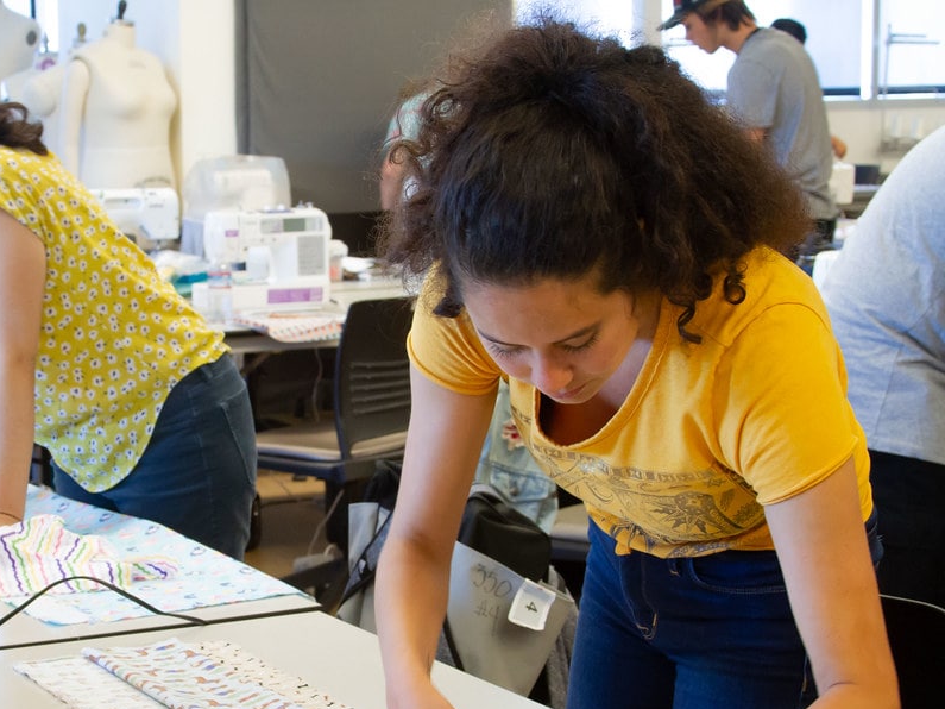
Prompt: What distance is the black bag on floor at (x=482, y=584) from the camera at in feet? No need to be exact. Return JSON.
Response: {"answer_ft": 13}

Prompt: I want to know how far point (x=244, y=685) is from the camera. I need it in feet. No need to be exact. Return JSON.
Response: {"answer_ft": 10}

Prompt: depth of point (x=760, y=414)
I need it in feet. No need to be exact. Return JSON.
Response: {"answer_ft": 9}

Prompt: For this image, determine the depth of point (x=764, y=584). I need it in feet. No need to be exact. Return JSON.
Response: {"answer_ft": 10}

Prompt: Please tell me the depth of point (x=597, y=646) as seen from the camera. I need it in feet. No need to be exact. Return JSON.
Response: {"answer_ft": 11}

